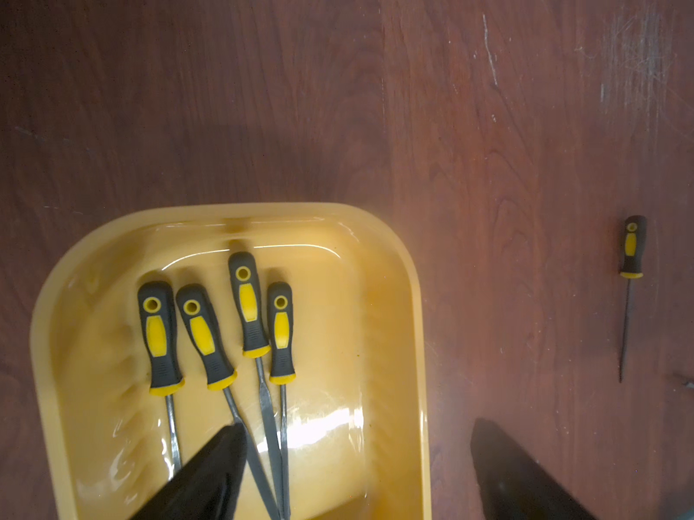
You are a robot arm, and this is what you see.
Between the spot at (137, 394) and the spot at (463, 57), the one more in the foreground is the spot at (137, 394).
Between the spot at (609, 313) and the spot at (78, 315), the one more in the foreground is the spot at (78, 315).
Between the spot at (200, 143) and the spot at (520, 460), the one more in the foreground is the spot at (520, 460).
In the real scene, the spot at (78, 315) and the spot at (200, 143) are separated by 0.109 m, point to point.
Measured point to point, the spot at (520, 460) and the spot at (609, 313) are 0.342 m apart.
